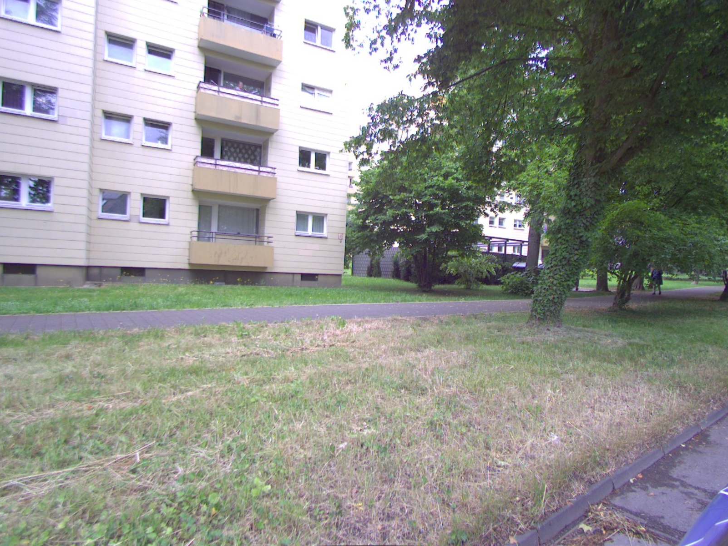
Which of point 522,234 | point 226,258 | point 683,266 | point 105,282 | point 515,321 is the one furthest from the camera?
point 522,234

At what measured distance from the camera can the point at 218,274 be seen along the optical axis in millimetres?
17665

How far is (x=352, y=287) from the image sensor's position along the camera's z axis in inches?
732

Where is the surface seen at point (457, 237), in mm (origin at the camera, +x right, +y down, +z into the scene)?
(3743, -1367, 17998)

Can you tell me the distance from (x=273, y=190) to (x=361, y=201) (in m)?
3.59

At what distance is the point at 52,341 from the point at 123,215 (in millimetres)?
11706

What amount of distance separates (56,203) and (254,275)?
22.8 ft

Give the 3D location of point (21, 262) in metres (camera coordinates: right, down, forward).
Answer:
(-10.14, -0.30, 13.55)

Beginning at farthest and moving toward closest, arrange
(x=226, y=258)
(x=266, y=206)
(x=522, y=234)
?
(x=522, y=234)
(x=266, y=206)
(x=226, y=258)

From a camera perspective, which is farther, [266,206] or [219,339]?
[266,206]

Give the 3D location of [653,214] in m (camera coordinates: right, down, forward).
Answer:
(7.42, -1.45, 11.44)

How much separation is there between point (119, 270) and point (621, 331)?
15.6 m

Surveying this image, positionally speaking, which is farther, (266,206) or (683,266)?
(266,206)

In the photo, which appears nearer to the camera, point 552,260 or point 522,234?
point 552,260

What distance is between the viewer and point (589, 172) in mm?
7662

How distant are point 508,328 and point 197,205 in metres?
13.0

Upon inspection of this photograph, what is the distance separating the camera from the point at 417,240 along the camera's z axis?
688 inches

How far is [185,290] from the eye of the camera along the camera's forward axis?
14.3 metres

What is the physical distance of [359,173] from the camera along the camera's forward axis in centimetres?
1837

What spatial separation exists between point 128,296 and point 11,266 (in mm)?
5325

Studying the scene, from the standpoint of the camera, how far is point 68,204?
1402cm

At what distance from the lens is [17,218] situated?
13450 millimetres

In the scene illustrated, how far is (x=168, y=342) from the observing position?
20.1 feet
